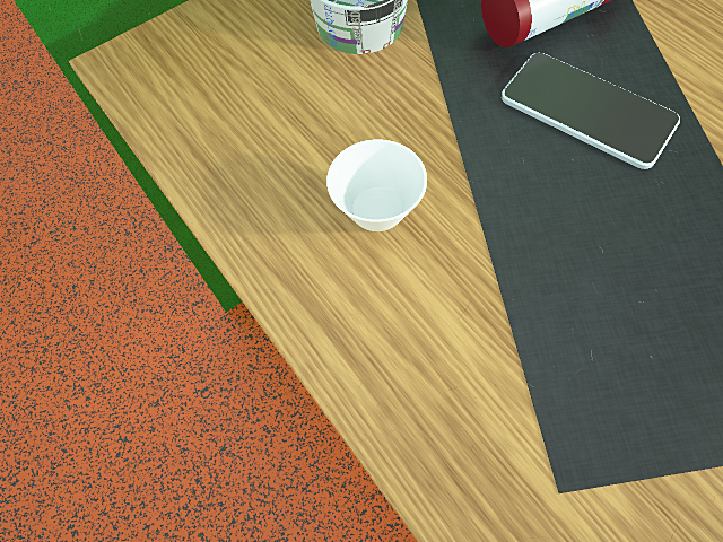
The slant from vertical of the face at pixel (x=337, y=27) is 6°.
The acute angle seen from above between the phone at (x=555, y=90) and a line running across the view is 36°.
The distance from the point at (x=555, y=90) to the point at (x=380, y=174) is 0.20 m.
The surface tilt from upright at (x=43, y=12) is 0°.
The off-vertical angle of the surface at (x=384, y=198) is 90°.
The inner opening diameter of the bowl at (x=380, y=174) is 0.08 m.
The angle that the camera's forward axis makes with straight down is 26°.
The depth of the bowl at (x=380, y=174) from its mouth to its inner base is 0.04 m.
